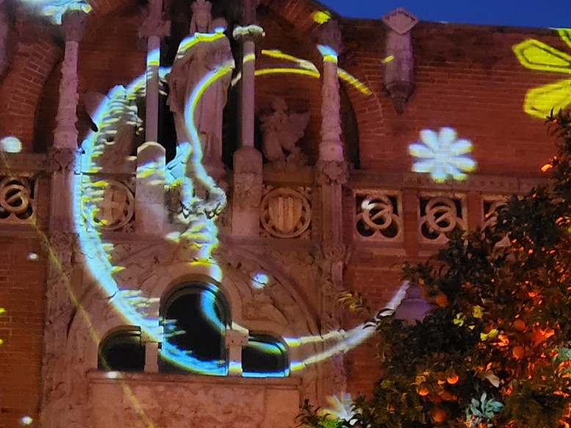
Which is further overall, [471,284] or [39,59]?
[39,59]

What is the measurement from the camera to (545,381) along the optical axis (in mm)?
8828

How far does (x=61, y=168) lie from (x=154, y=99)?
53.9 inches

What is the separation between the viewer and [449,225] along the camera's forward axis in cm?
1594

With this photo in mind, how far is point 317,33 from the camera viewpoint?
652 inches

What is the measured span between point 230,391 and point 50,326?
2.03m

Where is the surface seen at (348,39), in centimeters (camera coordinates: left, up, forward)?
(-76, 209, 1669)

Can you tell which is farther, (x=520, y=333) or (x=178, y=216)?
(x=178, y=216)

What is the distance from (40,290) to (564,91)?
6669 mm

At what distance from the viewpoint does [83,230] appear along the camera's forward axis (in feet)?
49.7

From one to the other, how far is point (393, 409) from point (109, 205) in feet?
20.5

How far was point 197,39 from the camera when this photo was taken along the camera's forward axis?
51.9ft

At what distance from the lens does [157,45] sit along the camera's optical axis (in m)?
16.0

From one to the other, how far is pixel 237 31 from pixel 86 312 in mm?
3702

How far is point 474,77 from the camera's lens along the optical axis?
16.7 meters

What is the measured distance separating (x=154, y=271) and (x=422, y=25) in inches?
177

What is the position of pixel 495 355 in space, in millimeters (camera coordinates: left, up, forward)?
(-1476, -996, 9840)

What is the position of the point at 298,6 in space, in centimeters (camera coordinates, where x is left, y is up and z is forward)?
(-15, 249, 1667)

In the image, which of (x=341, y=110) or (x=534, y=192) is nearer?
(x=534, y=192)

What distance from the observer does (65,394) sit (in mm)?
14488

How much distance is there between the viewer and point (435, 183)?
630 inches
